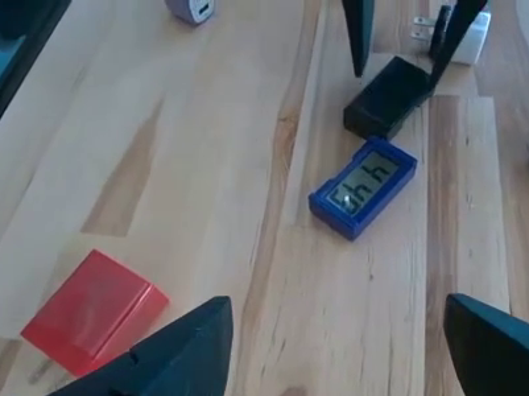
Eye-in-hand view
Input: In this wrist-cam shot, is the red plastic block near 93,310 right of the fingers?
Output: No
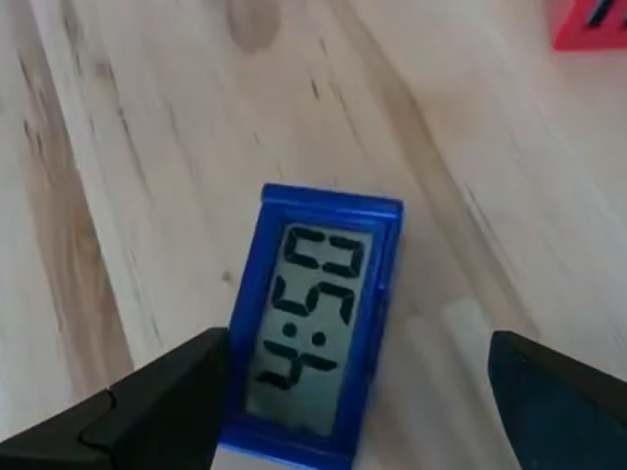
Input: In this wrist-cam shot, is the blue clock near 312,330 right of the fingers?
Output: No
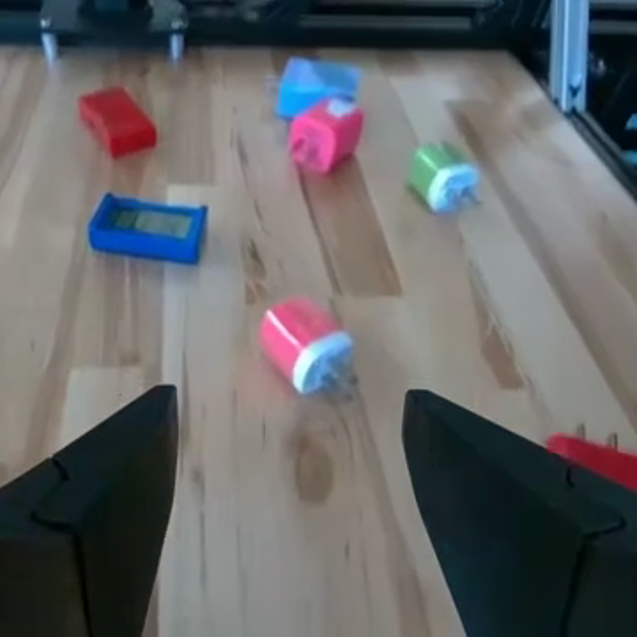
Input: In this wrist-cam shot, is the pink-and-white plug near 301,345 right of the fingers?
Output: Yes
